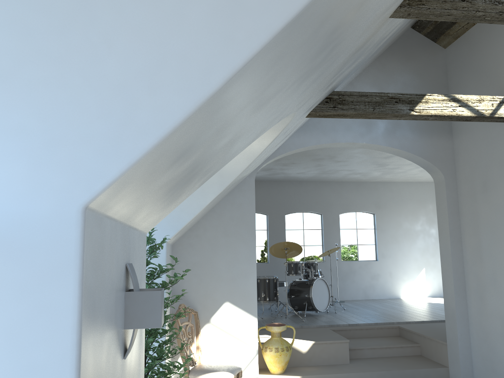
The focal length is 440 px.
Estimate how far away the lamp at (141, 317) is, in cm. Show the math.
Edges: (127, 263), (124, 359)
True span: about 35.2 cm
Apparent span = sqrt((127 - 124)^2 + (359 - 263)^2) = 96 px
Depth = focal length * true span / apparent span = 440 * 35.2 / 96 = 161.3 cm
